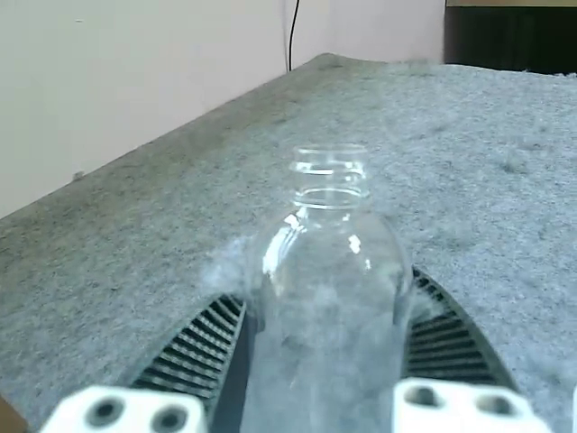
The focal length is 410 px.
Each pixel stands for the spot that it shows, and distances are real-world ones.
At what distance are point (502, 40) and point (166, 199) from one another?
1152 millimetres

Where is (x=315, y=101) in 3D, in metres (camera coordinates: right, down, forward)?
(0.038, -0.158, 0.562)

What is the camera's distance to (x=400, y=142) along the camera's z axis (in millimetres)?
433

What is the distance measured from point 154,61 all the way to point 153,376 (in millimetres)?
499

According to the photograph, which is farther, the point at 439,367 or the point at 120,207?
the point at 120,207

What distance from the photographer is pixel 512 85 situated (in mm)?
512

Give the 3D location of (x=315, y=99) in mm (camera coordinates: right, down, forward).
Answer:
(38, -161, 565)

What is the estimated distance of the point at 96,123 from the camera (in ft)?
1.56

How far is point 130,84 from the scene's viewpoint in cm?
49.4

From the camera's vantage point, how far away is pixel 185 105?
0.56 meters

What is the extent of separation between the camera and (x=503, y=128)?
1.403 ft

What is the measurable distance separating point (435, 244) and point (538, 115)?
24.6 cm

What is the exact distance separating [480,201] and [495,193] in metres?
0.02

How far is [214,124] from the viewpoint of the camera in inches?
21.65

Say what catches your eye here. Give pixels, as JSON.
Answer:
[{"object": "black cord", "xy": [291, 34]}, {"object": "clear glass bottle", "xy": [329, 271]}]

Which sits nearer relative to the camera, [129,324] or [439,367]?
[439,367]

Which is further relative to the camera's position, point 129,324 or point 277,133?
point 277,133

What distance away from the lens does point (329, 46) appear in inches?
29.81
